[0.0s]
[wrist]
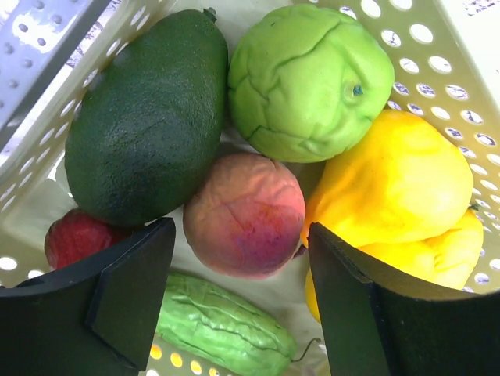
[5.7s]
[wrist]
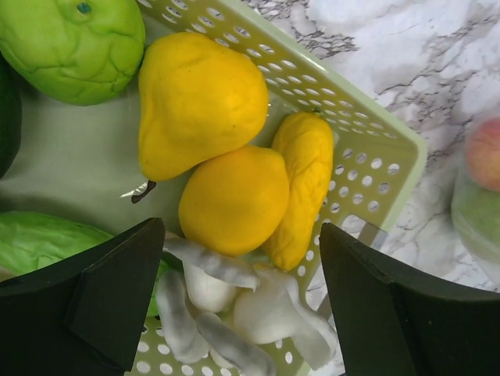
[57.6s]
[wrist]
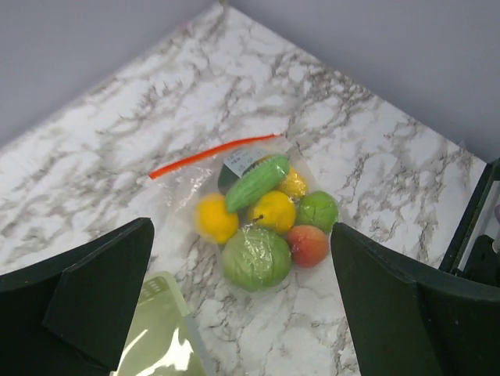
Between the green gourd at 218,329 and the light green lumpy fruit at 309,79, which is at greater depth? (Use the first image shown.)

green gourd

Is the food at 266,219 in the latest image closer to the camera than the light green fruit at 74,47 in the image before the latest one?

nope

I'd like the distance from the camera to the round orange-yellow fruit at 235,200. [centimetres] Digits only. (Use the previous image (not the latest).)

18.0

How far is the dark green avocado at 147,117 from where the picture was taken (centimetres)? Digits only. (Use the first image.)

11.2

